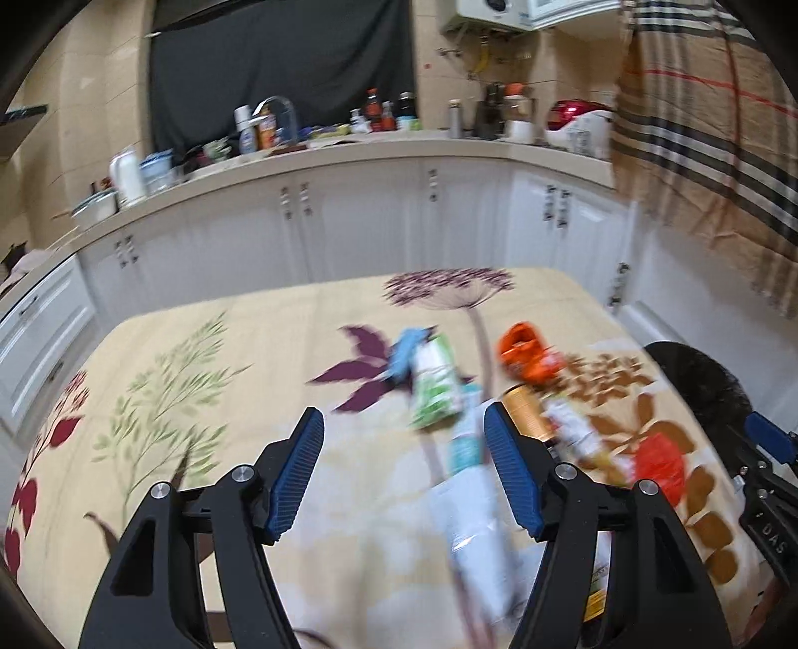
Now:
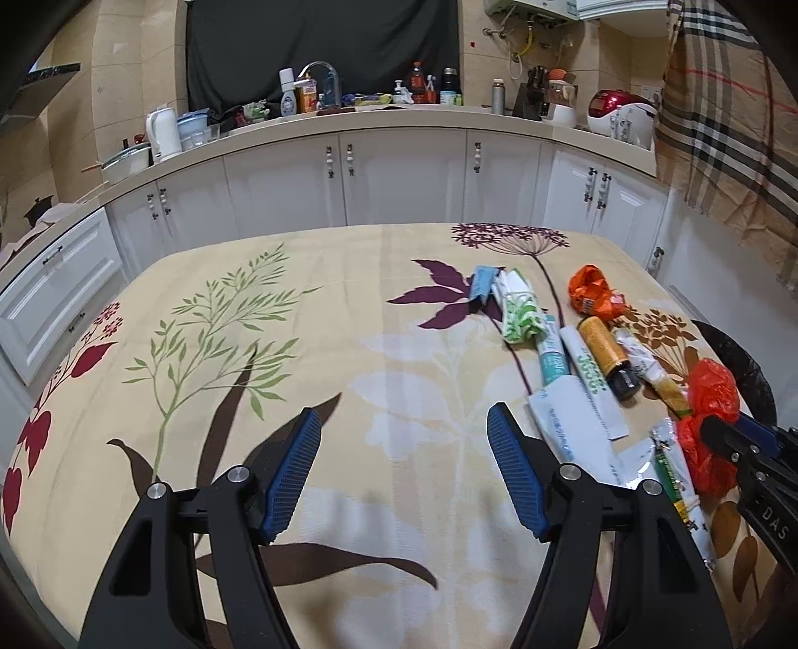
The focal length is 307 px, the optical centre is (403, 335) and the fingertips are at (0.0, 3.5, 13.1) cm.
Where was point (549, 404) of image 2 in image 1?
[449, 500]
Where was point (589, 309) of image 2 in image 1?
[519, 374]
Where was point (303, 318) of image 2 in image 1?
[233, 402]
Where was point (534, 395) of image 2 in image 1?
[438, 487]
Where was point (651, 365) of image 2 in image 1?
[584, 439]
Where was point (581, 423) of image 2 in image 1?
[477, 522]
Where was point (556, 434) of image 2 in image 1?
[449, 534]
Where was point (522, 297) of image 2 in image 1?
[437, 374]
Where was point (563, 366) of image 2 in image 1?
[473, 452]
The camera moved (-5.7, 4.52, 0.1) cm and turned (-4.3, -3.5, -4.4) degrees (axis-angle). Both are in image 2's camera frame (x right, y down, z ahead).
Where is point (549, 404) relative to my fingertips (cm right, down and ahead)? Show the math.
Same point in image 1: (449, 500)
Lens distortion: too large to triangulate
Depth: about 16.3 cm
Right of the camera: about 8.6 cm
Down from the camera: about 4.1 cm
From the fingertips = (right, down, depth) - fingertips = (8.6, 4.1, 16.3) - (0.0, 3.5, 13.1) = (8.6, 0.6, 3.2) cm
Between the fingers? no
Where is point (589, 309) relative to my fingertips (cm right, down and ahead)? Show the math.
Same point in image 1: (519, 374)
Lens distortion: too large to triangulate
Depth: about 23.7 cm
Right of the camera: about 16.7 cm
Down from the camera: about -2.3 cm
From the fingertips = (right, down, depth) - fingertips = (16.7, -2.3, 23.7) - (0.0, 3.5, 13.1) = (16.7, -5.8, 10.6) cm
Between the fingers? no
